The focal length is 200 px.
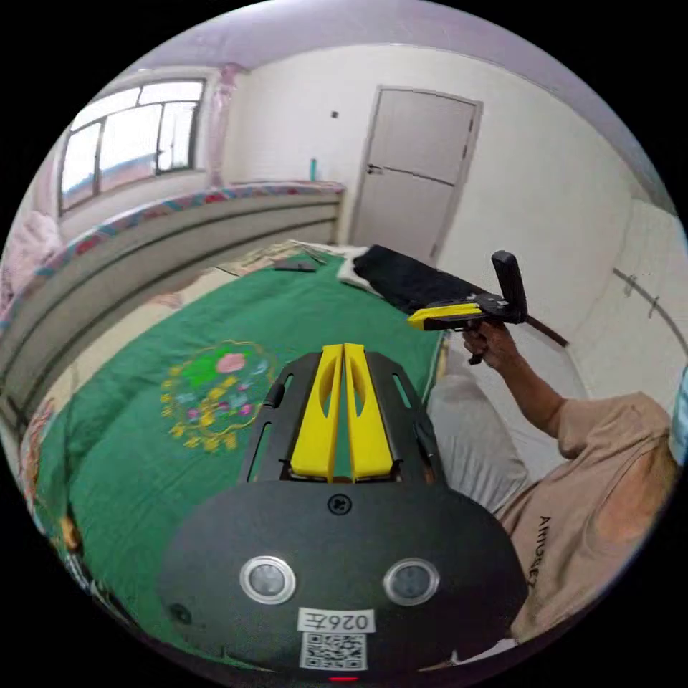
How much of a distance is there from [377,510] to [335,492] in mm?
13

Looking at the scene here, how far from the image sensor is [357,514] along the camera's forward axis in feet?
0.14

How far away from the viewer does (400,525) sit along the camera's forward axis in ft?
0.13

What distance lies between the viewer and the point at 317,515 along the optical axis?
43mm

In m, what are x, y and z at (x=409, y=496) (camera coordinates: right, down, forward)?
(0.018, 0.041, 0.047)

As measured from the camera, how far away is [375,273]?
72.6cm

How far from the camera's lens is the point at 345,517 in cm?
4.3

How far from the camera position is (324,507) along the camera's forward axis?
0.147 feet

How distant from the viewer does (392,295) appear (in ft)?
2.19

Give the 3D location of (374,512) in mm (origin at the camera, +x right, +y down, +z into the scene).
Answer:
(7, 44, 44)

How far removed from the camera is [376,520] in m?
0.04

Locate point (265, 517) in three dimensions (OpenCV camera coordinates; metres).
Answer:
(-0.022, 0.045, 0.041)

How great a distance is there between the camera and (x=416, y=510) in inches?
1.70
